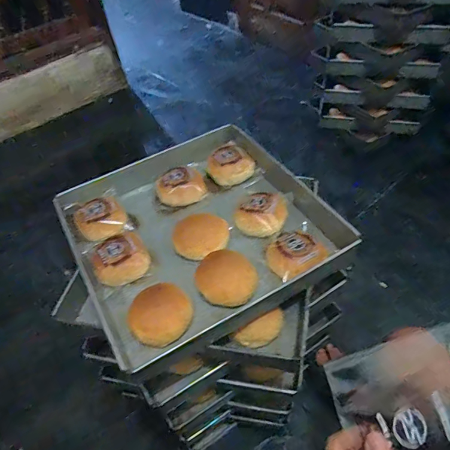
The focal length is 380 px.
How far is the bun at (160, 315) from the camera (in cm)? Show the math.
Opposite edges: (127, 315), (193, 315)
Physical size: about 10.0 cm
Size in pixels = 193 - 127 = 66 px
Depth = focal length * physical size / size in pixels = 380 * 10.0 / 66 = 57.6 cm
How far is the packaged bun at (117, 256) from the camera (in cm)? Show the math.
Opposite edges: (94, 272), (148, 251)
Physical size: about 10.1 cm
Size in pixels = sqrt((148 - 94)^2 + (272 - 251)^2) = 58 px
Depth = focal length * physical size / size in pixels = 380 * 10.1 / 58 = 66.2 cm
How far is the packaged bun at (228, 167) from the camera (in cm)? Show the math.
Opposite edges: (212, 180), (247, 153)
Physical size: about 9.3 cm
Size in pixels = sqrt((247 - 212)^2 + (180 - 153)^2) = 44 px
Depth = focal length * physical size / size in pixels = 380 * 9.3 / 44 = 80.3 cm
